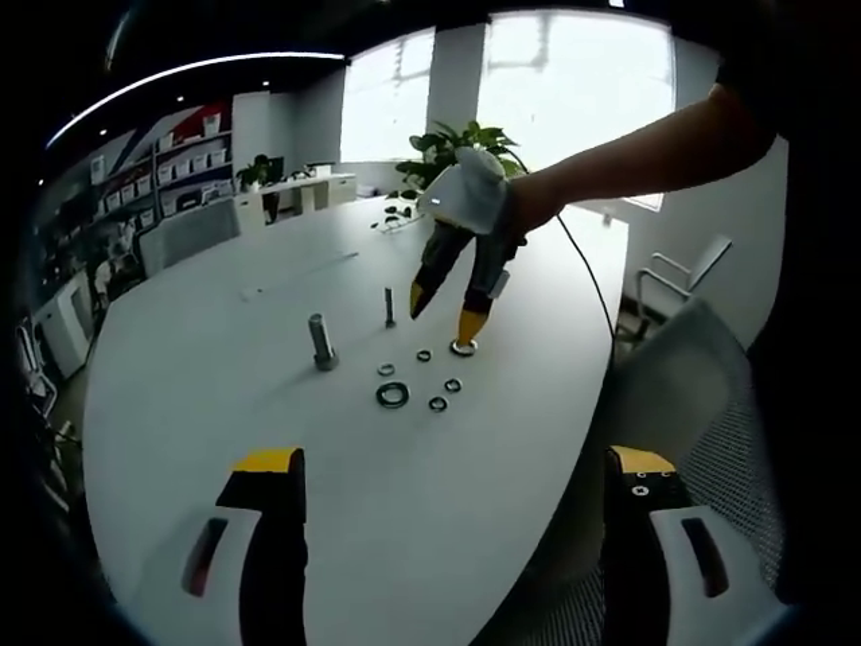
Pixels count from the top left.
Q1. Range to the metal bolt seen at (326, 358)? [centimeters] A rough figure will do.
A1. ~32 centimetres

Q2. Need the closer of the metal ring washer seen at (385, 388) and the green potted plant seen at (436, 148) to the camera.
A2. the metal ring washer

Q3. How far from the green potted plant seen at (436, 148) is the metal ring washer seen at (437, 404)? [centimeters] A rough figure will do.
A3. ~85 centimetres

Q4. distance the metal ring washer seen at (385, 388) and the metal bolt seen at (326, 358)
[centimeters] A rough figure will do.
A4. ~8 centimetres

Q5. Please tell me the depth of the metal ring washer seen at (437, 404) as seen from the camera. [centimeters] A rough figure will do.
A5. ~30 centimetres

